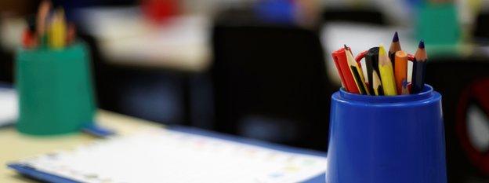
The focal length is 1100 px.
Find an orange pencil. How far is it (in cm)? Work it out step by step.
Location: (400, 71)
Endpoints: (400, 50), (401, 93)
Span in pixels = √((401 - 400)² + (93 - 50)²) = 43 px
Actual span ≈ 3.5 cm
Distance from the camera = focal length × actual span / span in pixels = 1100 × 3.5 / 43 = 89.5 cm
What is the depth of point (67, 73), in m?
1.24
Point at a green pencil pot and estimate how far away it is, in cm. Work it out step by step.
Location: (54, 89)
Endpoints: (49, 134), (58, 49)
Span in pixels = √((58 - 49)² + (134 - 49)²) = 85 px
Actual span ≈ 9.5 cm
Distance from the camera = focal length × actual span / span in pixels = 1100 × 9.5 / 85 = 122.9 cm
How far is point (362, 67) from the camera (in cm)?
92.1
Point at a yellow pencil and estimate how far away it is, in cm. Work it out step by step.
Location: (386, 72)
Endpoints: (380, 45), (391, 94)
Span in pixels = √((391 - 380)² + (94 - 45)²) = 50 px
Actual span ≈ 4.1 cm
Distance from the camera = focal length × actual span / span in pixels = 1100 × 4.1 / 50 = 90.2 cm
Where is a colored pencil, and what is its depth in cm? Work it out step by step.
Location: (418, 68)
Endpoints: (416, 93), (422, 40)
Span in pixels = √((422 - 416)² + (93 - 40)²) = 53 px
Actual span ≈ 4.3 cm
Distance from the camera = focal length × actual span / span in pixels = 1100 × 4.3 / 53 = 89.2 cm
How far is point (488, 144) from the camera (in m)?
1.22
